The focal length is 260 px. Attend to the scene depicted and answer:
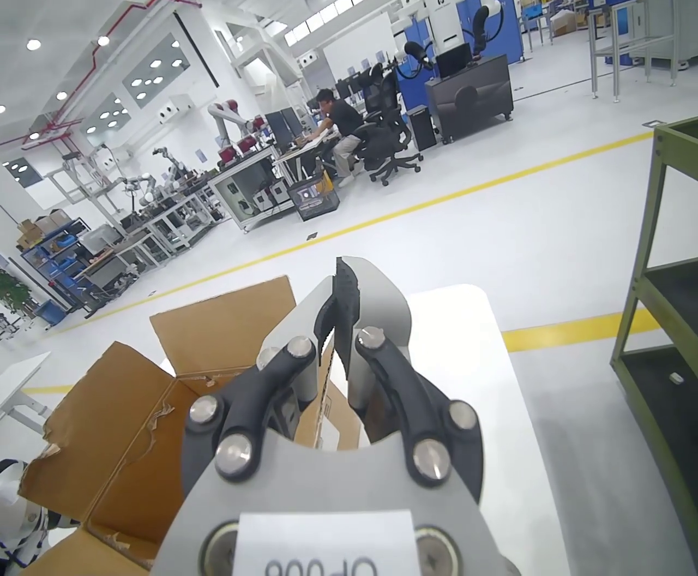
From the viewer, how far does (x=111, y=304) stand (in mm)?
4166

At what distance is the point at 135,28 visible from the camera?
4353 mm

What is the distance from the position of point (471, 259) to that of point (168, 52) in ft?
23.584

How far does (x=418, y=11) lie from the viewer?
241.9cm

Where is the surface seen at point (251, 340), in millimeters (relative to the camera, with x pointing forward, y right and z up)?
(369, -129, -92)

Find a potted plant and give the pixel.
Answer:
[13,293]

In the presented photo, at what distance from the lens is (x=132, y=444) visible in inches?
14.84

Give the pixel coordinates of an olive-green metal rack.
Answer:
(662, 164)

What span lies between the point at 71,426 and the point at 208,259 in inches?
144.64

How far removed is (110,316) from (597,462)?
198.06 inches

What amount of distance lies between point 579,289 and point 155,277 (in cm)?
510.7

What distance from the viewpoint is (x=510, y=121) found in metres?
2.878

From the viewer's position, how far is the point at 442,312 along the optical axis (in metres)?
0.512

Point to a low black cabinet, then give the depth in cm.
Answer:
(469, 97), 278.6 cm

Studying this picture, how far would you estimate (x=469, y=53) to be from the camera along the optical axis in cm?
262.1

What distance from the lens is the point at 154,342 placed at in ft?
7.813

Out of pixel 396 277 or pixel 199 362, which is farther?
pixel 396 277

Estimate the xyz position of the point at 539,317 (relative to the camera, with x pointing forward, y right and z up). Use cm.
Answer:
(105.5, 82.5, -17.7)

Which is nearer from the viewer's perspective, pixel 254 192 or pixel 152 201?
pixel 254 192

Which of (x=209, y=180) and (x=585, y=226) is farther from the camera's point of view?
(x=209, y=180)
